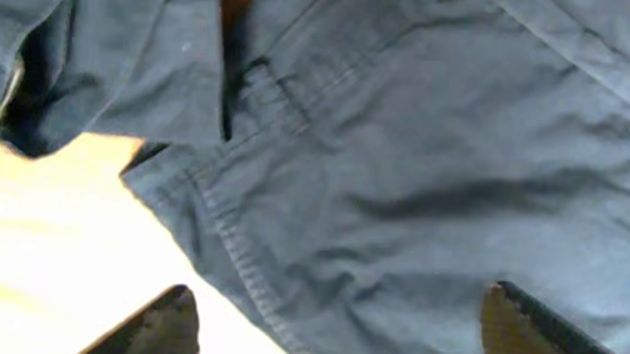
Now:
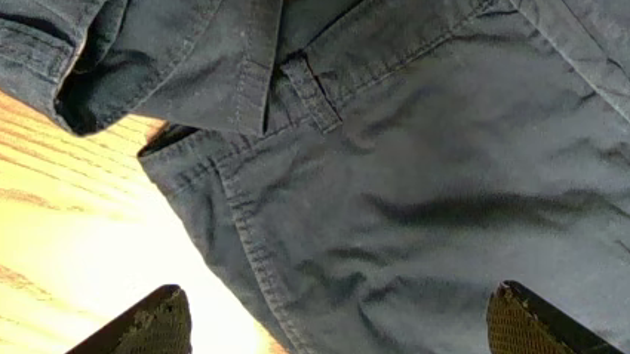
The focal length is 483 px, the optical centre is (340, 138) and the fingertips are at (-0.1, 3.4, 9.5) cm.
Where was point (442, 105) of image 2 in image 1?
[412, 96]
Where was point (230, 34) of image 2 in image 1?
[175, 48]
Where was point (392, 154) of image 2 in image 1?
[365, 151]
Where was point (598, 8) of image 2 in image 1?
out of view
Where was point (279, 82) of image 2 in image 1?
[243, 90]
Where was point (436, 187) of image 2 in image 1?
[415, 179]
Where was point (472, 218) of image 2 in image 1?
[456, 208]
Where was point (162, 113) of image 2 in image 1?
[126, 131]
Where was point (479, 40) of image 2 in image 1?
[442, 25]
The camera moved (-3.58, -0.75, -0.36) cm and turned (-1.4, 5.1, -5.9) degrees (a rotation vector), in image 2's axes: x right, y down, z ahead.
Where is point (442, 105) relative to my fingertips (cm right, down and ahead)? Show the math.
Match in image 1: (412, 96)
Lens distortion: small
Without the rotation = (412, 96) rotated by (1.4, -5.1, 5.9) degrees = (373, 90)
Disparity in x = 373 − 442 = -69 px
Pixels from centre = 373 − 340 = 33 px
Depth = (focal length × move right − pixels from centre × move ahead) / disparity = (483 × (-3.58) − 33 × (-0.36)) / (-69) = (-1729.14 − (-11.88)) / (-69) = -1717.26 / (-69) = 24.9 cm
Right of the camera = (x − centre x) × depth / focal length = (442 − 340) × 24.9 / 483 = 5.3 cm
Down from the camera = (y − centre y) × depth / focal length = (105 − 138) × 24.9 / 483 = -1.7 cm
Offset = (right, down, depth) − fingertips = (5.3, -1.7, 24.9) − (-0.1, 3.4, 9.5) = (5.4, -5.1, 15.4) cm
Would the fingertips close on that exact spot? no
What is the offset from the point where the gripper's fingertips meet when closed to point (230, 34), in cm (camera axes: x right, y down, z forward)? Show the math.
Match in image 1: (175, 48)
Lens distortion: small
Without the rotation = (175, 48) rotated by (1.4, -5.1, 5.9) degrees = (136, 13)
Disparity in x = 136 − 230 = -94 px
Pixels from centre = 136 − 340 = -204 px
Depth = (focal length × move right − pixels from centre × move ahead) / disparity = (483 × (-3.58) − (-204) × (-0.36)) / (-94) = (-1729.14 − 73.44) / (-94) = -1802.58 / (-94) = 19.2 cm
Right of the camera = (x − centre x) × depth / focal length = (230 − 340) × 19.2 / 483 = -4.4 cm
Down from the camera = (y − centre y) × depth / focal length = (34 − 138) × 19.2 / 483 = -4.1 cm
Offset = (right, down, depth) − fingertips = (-4.4, -4.1, 19.2) − (-0.1, 3.4, 9.5) = (-4.3, -7.5, 9.7) cm
Would the fingertips close on that exact spot? no
